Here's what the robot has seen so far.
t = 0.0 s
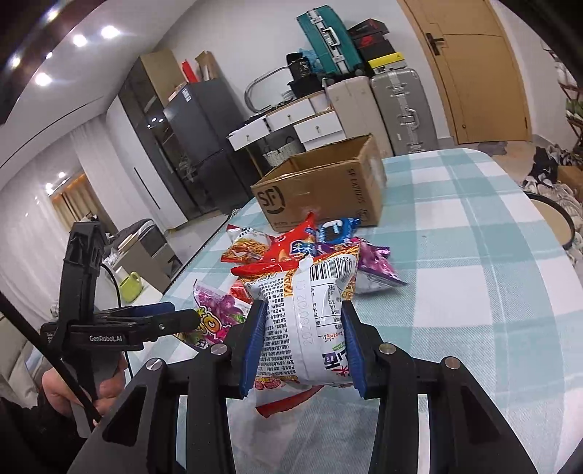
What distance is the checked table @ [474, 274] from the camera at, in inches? 8 inches.
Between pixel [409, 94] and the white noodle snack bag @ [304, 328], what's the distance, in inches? 72 inches.
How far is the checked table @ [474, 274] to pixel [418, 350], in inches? 5 inches.
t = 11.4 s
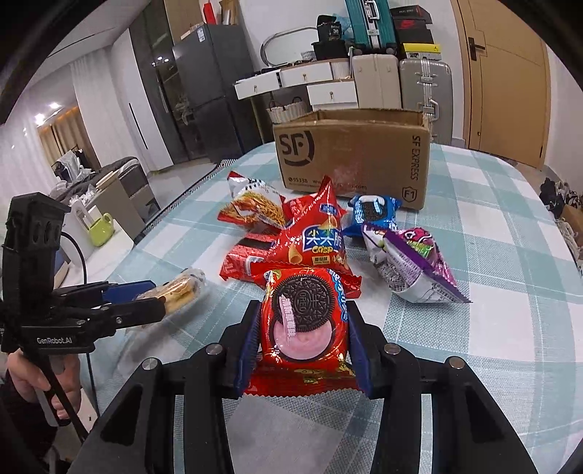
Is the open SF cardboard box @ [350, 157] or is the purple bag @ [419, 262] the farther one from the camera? The open SF cardboard box.
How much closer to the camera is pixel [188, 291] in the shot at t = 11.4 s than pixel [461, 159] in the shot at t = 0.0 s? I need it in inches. 9 inches.
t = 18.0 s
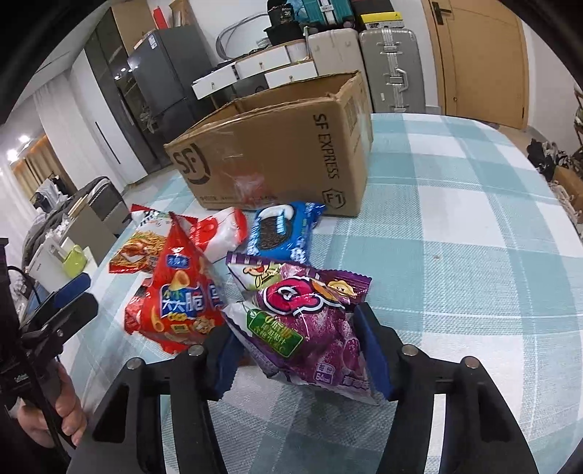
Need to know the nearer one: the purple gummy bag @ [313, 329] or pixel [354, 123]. The purple gummy bag @ [313, 329].
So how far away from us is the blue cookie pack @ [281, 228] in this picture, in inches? 8 inches.
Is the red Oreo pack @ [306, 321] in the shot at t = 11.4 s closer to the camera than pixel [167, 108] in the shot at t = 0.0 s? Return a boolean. True
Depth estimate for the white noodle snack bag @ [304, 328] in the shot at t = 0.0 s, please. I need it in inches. 4 inches.
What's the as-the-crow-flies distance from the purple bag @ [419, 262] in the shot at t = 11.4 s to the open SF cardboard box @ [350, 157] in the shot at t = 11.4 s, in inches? 7 inches.
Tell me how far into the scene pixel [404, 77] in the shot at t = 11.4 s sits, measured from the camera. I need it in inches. 44 inches.
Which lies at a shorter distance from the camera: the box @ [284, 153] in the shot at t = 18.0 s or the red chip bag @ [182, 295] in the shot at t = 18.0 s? The red chip bag.
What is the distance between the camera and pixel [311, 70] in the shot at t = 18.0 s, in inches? 48 inches.
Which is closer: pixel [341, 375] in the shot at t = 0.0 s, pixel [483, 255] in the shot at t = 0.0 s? Pixel [341, 375] in the shot at t = 0.0 s.
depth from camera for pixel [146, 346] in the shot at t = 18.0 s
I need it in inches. 7 inches.
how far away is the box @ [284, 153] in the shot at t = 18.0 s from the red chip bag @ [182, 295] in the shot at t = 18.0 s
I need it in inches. 6 inches.
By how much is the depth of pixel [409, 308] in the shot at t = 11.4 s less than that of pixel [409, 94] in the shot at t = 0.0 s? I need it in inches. 41 inches.
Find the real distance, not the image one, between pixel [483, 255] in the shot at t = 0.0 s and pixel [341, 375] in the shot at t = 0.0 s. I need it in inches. 10 inches.
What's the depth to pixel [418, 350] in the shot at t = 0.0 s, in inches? 7 inches.
